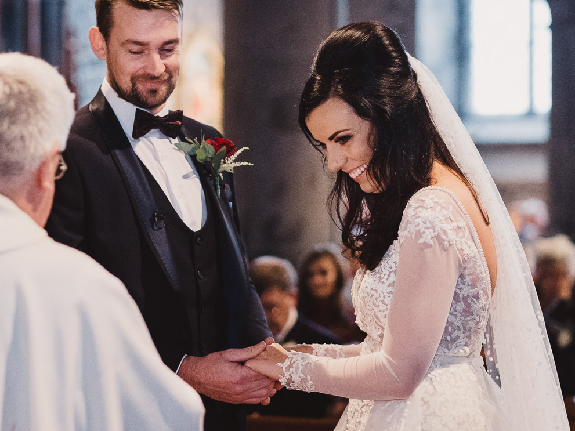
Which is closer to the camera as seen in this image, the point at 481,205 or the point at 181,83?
the point at 481,205

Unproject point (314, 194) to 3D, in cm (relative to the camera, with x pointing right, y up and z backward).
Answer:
(18, 14, -643)

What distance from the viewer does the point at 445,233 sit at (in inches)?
92.1

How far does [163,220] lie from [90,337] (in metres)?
0.92

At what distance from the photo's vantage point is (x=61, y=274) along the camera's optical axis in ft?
5.33

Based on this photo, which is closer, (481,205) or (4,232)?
(4,232)

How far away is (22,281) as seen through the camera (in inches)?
62.8

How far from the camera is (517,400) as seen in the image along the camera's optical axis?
2.59 metres

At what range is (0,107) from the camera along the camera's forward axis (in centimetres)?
163

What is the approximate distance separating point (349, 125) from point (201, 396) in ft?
2.74

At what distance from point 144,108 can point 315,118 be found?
47cm

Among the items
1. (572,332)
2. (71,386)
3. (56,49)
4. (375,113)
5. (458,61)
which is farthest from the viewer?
(458,61)

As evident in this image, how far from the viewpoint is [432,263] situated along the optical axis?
7.60 ft

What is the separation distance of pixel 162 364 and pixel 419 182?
1.02 meters

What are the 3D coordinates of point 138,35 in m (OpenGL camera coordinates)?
(-0.38, 0.47, -2.50)

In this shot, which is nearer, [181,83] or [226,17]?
[226,17]

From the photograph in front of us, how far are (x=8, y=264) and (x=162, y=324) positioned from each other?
96cm

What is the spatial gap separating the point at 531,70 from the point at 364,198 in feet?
49.0

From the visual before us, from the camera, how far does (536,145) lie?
16.5 m

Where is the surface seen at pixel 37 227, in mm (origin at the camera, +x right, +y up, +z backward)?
(-430, -20, -1669)

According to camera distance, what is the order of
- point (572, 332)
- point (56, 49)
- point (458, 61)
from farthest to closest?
point (458, 61)
point (56, 49)
point (572, 332)

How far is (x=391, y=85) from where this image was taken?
246 cm

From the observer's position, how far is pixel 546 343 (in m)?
2.71
